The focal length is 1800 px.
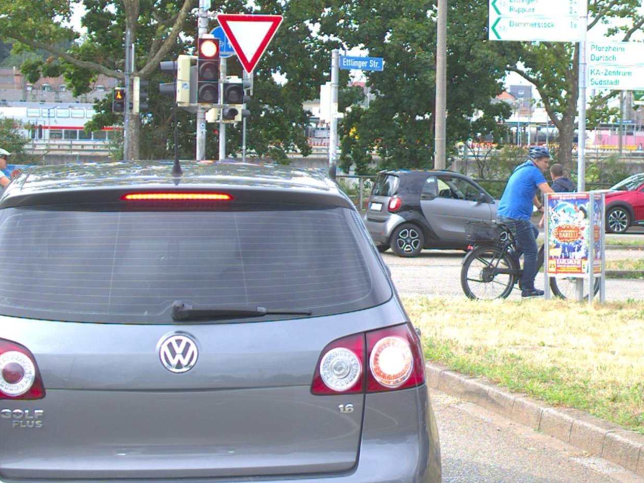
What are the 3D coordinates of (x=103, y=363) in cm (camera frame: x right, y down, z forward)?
(-65, 36, 539)

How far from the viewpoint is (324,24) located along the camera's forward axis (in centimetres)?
4650

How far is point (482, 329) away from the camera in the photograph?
51.8 feet

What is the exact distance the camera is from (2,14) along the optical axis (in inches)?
1688

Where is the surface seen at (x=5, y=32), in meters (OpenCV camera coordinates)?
(-7.48, -4.93, 42.79)

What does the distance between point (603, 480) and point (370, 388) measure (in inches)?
150

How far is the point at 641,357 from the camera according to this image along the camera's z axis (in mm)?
13669

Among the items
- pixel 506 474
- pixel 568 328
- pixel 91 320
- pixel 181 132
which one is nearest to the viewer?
pixel 91 320

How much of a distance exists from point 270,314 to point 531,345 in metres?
8.12

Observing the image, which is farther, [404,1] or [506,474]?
[404,1]

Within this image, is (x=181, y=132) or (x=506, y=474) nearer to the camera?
(x=506, y=474)

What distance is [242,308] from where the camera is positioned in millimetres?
6760

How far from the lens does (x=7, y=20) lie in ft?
141

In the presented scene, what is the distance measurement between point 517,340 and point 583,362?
2005 mm

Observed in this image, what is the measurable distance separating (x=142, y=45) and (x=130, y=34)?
2.33 m

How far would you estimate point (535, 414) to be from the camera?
10778 millimetres

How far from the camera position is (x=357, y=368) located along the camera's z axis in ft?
18.0

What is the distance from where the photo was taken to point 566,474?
9167 mm

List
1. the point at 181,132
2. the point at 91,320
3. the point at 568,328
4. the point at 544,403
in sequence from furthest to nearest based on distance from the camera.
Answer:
the point at 181,132
the point at 568,328
the point at 544,403
the point at 91,320

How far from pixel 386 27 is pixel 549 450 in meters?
36.5

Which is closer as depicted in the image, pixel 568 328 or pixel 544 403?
pixel 544 403

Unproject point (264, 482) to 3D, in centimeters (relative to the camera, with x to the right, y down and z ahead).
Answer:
(-17, 72, 541)

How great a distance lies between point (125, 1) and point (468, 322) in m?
31.3
